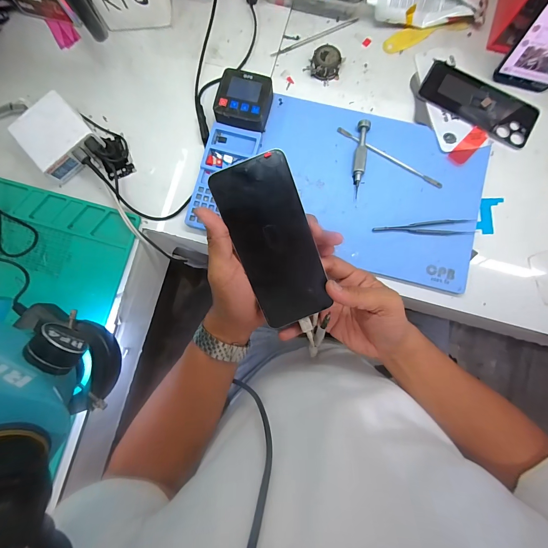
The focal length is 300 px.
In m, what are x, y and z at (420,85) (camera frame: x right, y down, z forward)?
(0.211, -0.271, 0.424)

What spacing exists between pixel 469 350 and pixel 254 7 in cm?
119.4

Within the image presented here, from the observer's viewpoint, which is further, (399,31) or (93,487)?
(399,31)

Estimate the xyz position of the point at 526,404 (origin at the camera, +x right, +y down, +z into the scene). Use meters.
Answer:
(0.916, 0.472, 1.070)

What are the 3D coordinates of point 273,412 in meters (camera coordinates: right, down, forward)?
(0.000, 0.142, 0.304)

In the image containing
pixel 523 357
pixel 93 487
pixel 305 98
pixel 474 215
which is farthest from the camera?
pixel 523 357

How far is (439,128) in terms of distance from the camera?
41.2 centimetres

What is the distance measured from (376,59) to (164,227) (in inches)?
15.56

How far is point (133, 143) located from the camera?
433 millimetres

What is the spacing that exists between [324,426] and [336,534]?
0.312 feet

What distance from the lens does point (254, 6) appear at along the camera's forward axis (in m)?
0.447

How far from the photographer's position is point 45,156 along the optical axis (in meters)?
0.394

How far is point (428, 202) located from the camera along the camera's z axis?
0.397 metres

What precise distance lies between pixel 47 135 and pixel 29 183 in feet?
0.286

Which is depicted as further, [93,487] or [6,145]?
[6,145]

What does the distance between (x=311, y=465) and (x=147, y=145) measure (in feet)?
1.468

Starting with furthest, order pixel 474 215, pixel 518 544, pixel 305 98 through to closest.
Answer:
pixel 305 98 > pixel 474 215 > pixel 518 544

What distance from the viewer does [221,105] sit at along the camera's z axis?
393 mm

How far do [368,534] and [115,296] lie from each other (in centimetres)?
37.9

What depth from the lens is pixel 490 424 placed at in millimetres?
320

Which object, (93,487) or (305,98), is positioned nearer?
(93,487)

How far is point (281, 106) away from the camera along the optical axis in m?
0.422

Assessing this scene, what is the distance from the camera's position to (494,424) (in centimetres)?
31.9
